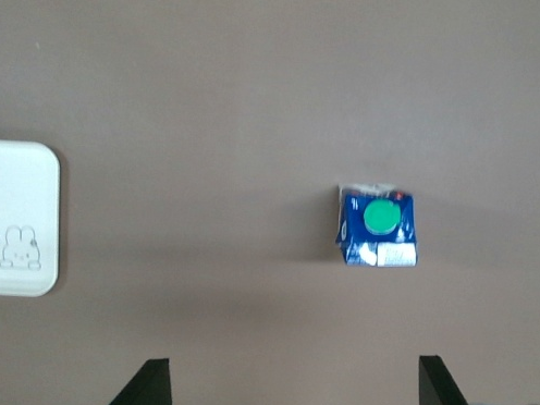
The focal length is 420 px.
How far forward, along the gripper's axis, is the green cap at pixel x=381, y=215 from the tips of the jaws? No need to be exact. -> 0.25 m forward.
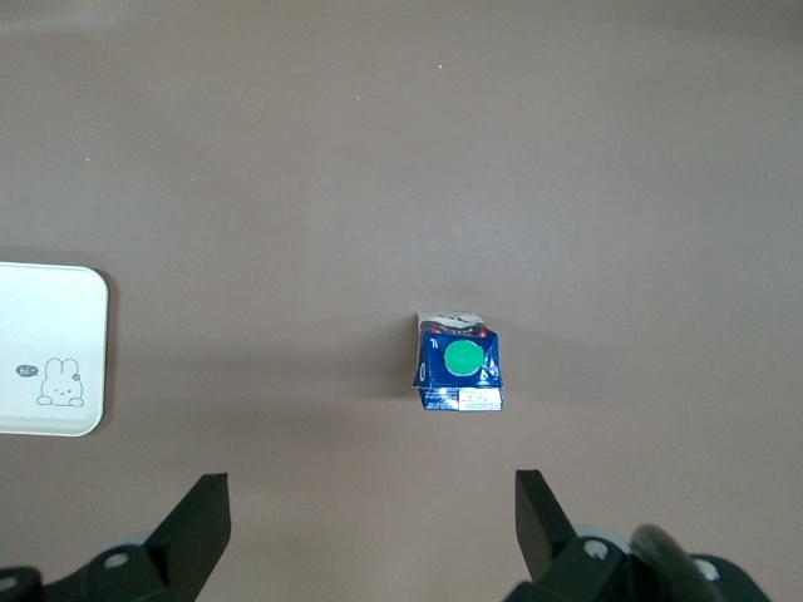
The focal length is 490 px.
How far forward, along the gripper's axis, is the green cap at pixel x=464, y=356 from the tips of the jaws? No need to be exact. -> 0.27 m forward.
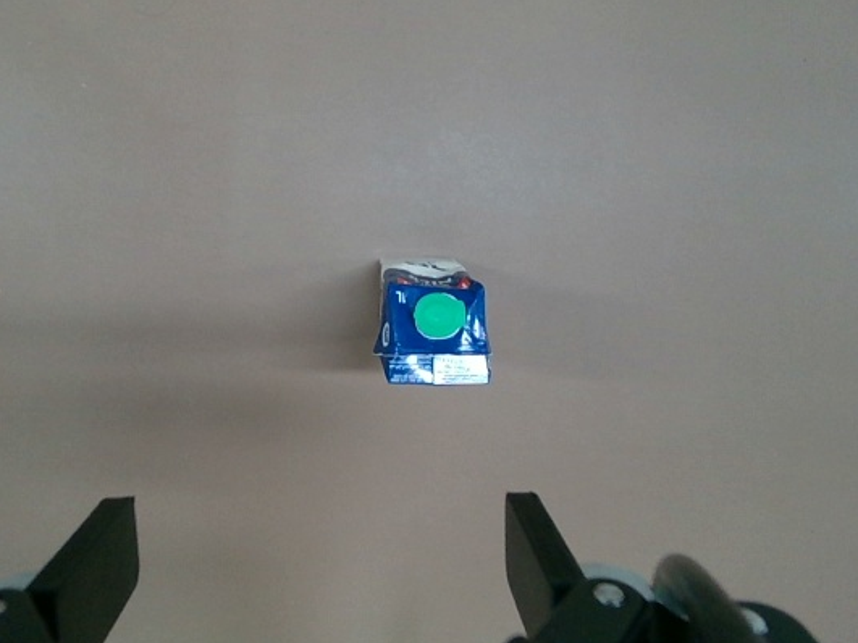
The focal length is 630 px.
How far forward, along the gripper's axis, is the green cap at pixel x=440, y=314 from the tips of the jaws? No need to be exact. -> 0.27 m forward.
